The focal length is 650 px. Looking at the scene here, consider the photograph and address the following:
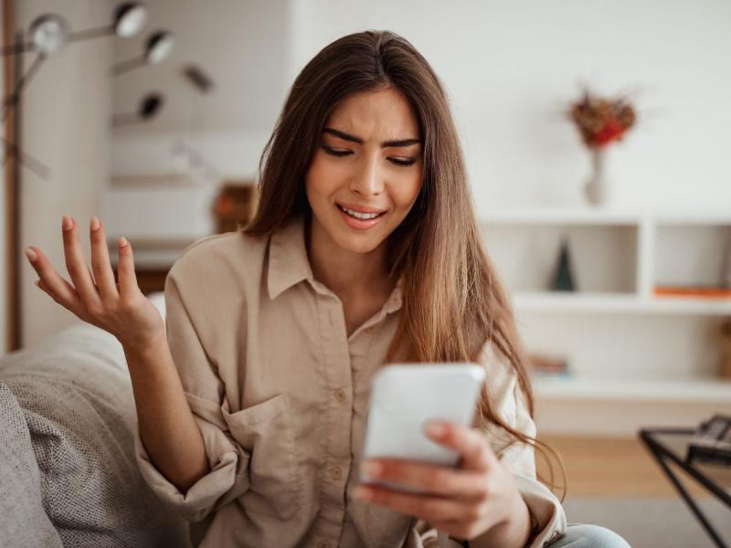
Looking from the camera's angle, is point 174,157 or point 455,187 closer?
point 455,187

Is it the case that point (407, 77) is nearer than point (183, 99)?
Yes

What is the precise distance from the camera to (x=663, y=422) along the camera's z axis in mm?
3484

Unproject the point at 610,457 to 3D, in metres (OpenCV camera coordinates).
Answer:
(1.18, 0.88, 3.12)

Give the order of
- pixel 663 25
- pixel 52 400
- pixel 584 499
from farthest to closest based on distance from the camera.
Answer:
pixel 663 25
pixel 584 499
pixel 52 400

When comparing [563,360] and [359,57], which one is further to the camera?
[563,360]

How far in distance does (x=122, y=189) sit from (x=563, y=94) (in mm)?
2551

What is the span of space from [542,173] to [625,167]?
0.43 m

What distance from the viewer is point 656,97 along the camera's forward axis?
11.1ft

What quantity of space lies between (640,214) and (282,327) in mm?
2501

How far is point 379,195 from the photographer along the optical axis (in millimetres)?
1043

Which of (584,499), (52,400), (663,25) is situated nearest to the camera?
(52,400)

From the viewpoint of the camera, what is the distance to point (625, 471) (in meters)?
2.93

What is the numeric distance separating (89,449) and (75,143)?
3.24 m

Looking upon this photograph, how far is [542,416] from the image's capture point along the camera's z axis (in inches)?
140

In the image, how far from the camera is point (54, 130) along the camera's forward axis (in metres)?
3.67

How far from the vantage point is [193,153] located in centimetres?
381

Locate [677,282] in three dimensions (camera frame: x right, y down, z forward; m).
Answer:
(1.66, 0.05, 3.45)

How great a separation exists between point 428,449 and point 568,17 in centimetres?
330

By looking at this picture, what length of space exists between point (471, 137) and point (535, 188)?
44 cm

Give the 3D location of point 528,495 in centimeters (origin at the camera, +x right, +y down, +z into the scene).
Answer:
(24, 32, 95)

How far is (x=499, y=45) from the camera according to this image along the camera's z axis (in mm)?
3439

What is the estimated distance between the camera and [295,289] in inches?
46.2
